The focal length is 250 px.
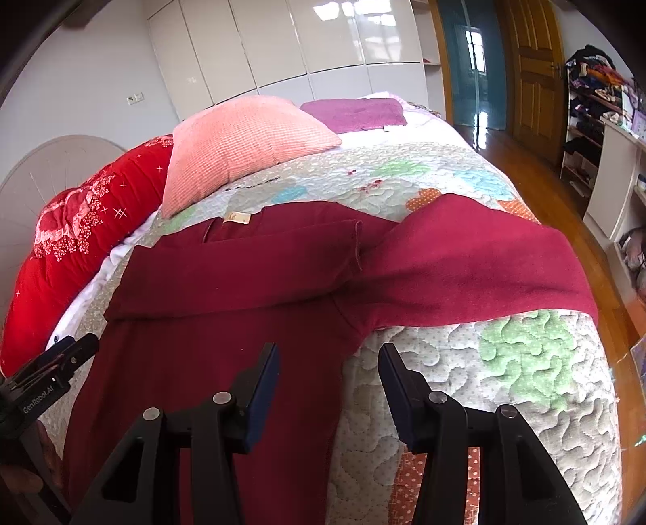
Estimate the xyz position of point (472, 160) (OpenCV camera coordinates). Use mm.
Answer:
(258, -220, 338)

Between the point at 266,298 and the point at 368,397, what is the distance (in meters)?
0.125

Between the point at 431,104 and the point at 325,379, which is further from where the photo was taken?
the point at 431,104

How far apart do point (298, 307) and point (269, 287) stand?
0.134 feet

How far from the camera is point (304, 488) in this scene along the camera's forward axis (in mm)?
113

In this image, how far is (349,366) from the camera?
0.174 metres

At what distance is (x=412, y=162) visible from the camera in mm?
349

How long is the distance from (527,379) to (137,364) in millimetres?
354

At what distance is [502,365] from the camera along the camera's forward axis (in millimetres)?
138

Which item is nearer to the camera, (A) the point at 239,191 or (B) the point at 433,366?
(B) the point at 433,366

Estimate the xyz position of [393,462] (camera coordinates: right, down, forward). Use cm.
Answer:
(4.2, 10.6, 11.9)

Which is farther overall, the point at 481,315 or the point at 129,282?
the point at 129,282

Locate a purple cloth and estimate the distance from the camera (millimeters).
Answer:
(355, 115), 580 millimeters

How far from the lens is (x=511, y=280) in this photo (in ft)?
0.540

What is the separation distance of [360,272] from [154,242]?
0.434 meters

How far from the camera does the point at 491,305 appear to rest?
0.516 ft

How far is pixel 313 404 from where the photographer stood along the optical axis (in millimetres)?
151

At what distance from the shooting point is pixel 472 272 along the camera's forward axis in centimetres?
18.3
